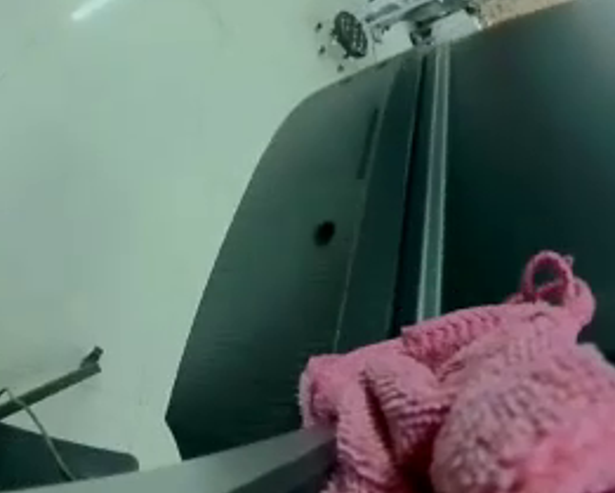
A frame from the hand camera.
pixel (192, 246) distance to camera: 4.3 feet
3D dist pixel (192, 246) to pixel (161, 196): 0.6 feet
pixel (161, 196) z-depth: 4.2 feet
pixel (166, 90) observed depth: 4.5 feet
